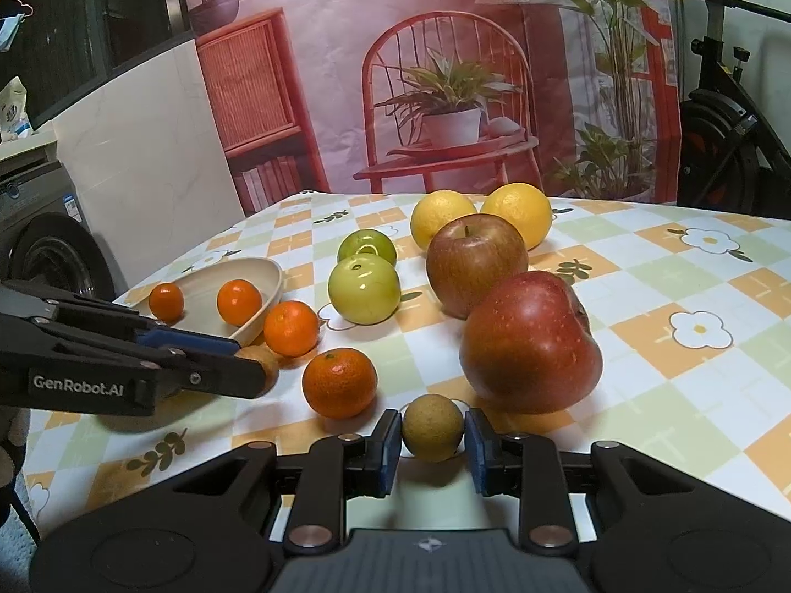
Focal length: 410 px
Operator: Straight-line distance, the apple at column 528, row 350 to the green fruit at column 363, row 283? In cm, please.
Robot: about 14.4 centimeters
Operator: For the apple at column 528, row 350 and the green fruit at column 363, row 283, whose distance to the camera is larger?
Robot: the green fruit
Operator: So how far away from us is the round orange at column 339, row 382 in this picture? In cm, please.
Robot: about 19.1 centimeters
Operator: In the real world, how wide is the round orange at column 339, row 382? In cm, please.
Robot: about 3.8 centimeters
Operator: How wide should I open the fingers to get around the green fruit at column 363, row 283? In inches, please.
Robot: about 1.9 inches
